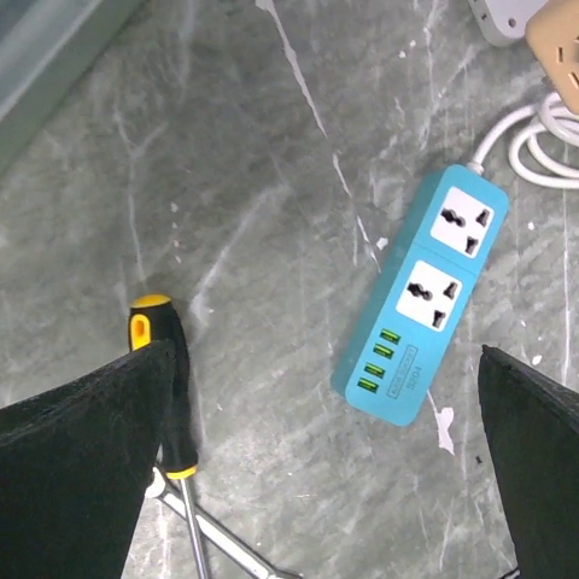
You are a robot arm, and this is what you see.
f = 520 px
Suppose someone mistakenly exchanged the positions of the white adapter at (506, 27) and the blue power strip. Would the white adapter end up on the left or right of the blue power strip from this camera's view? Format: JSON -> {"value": "left"}
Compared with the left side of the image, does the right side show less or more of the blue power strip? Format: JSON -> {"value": "more"}
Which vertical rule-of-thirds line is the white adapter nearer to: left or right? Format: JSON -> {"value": "right"}
